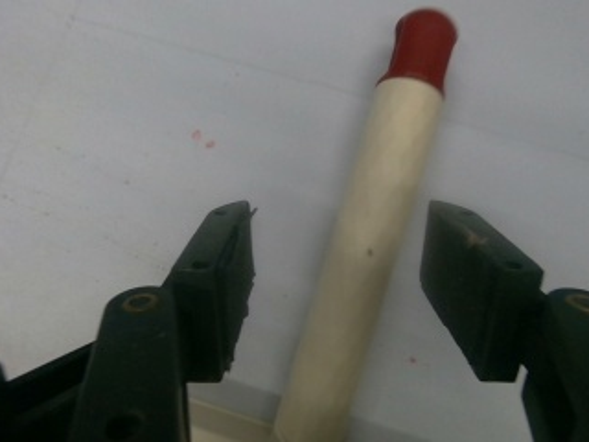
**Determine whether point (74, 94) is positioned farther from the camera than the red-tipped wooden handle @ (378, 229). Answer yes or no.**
yes

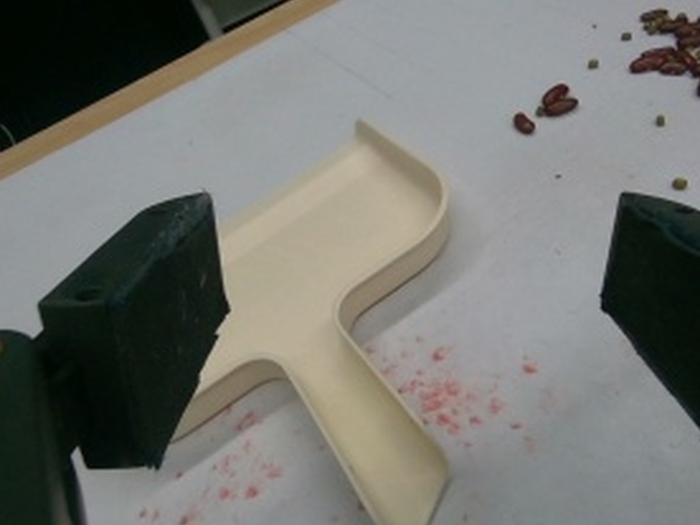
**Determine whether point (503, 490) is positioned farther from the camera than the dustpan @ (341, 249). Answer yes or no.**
no

